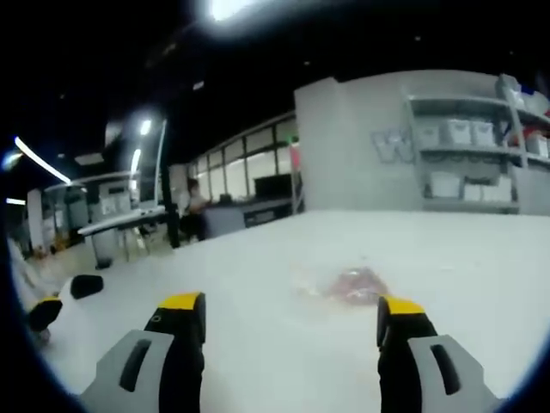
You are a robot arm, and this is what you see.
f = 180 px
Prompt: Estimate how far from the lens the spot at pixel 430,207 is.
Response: 174.7 cm, roughly.

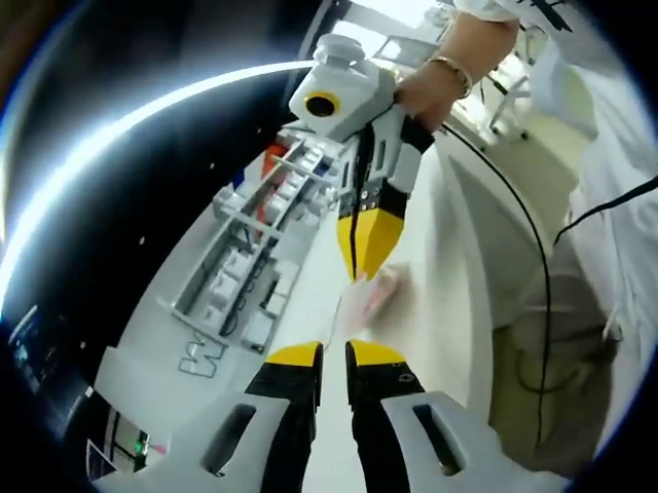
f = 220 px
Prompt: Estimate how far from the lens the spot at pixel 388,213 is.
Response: 14.1 cm, roughly.

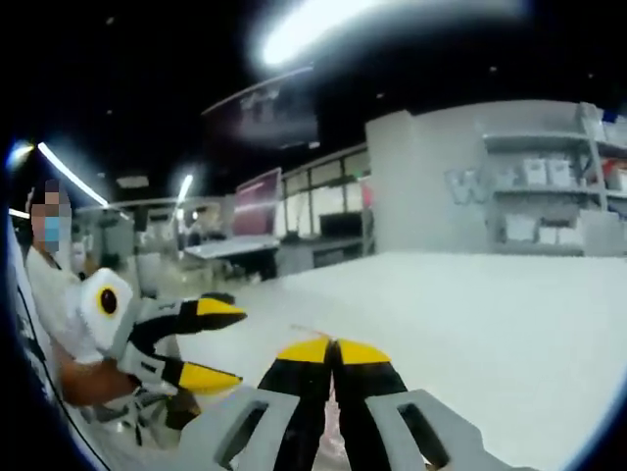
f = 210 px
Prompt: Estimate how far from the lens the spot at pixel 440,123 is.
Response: 225.6 cm, roughly.

